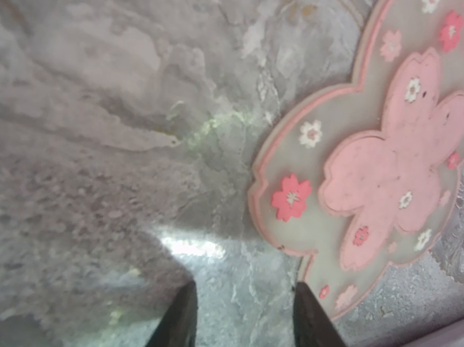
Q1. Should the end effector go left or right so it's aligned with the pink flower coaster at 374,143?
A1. right

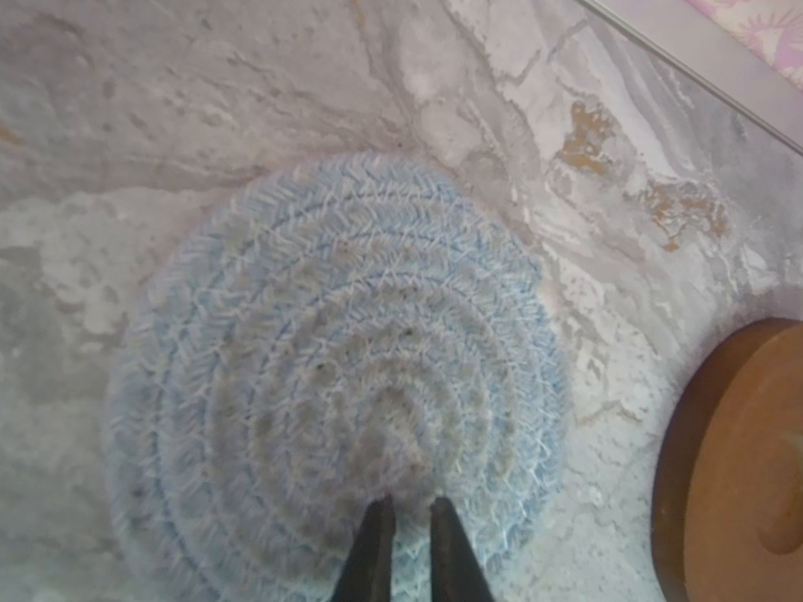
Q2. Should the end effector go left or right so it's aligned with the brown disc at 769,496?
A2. right

